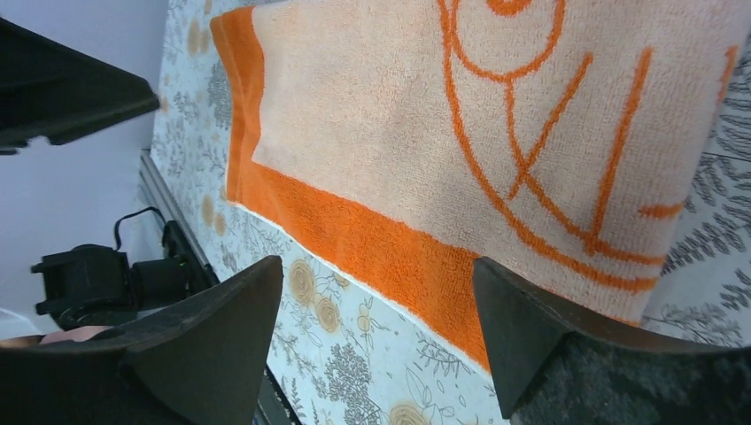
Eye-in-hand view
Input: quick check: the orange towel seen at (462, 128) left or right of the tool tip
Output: right
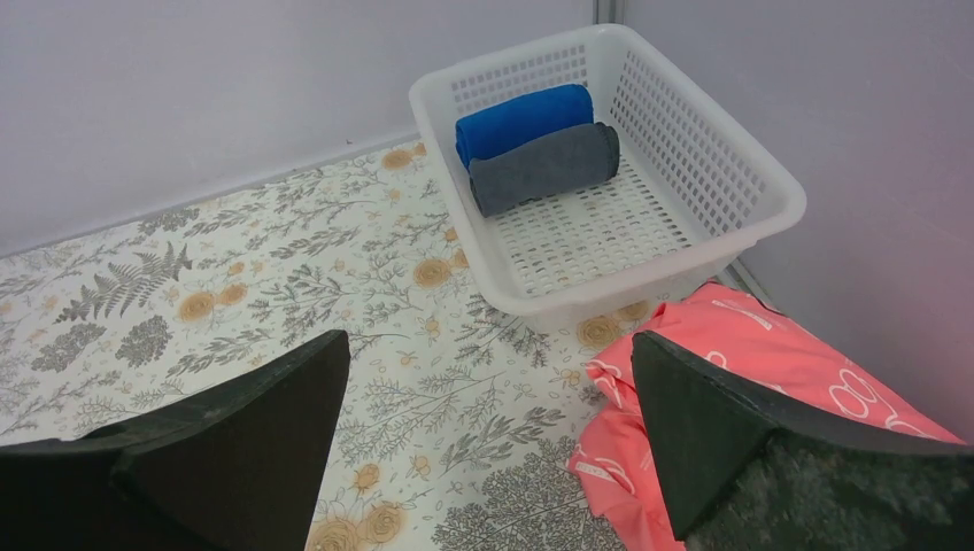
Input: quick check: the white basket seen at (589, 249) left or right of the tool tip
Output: right
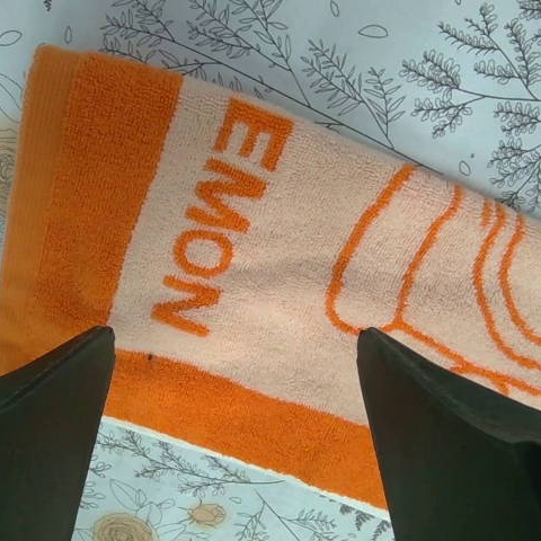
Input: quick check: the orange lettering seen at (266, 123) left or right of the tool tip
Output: right
